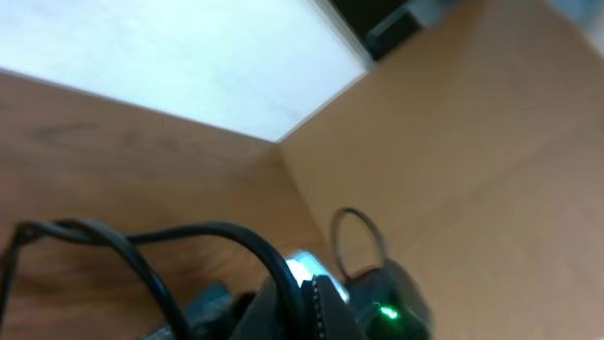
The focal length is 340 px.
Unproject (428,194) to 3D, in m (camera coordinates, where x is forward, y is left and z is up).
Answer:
(0.855, -0.323, -0.063)

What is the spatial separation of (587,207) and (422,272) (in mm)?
379

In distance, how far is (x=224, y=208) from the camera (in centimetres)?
68.0

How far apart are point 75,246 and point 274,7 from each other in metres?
0.482

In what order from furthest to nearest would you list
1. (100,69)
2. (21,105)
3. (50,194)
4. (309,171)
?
(309,171)
(100,69)
(21,105)
(50,194)

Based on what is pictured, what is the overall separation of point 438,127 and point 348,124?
0.244 m

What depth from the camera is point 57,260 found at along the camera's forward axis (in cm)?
37.2

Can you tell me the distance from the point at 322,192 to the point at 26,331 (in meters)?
0.763

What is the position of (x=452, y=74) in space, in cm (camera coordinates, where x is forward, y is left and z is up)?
(84.3, -37.7, 23.8)

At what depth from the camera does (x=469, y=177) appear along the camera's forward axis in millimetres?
814

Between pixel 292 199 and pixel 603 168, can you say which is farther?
pixel 292 199

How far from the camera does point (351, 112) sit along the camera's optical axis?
968 mm

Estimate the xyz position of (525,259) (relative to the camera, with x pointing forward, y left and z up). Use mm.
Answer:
(754, -505, -204)

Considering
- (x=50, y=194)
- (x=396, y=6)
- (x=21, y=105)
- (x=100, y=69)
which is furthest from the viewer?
(x=396, y=6)

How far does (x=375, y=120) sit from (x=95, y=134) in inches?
26.56

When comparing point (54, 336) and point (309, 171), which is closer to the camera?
point (54, 336)

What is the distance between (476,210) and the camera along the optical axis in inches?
31.62

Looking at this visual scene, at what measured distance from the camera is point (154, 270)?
1.533 ft

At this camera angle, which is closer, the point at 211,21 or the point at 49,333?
the point at 49,333

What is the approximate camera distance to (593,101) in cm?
71.2

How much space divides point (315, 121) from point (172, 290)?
26.56 inches

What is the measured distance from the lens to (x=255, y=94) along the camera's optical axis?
796 mm

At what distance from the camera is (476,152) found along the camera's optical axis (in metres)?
0.809
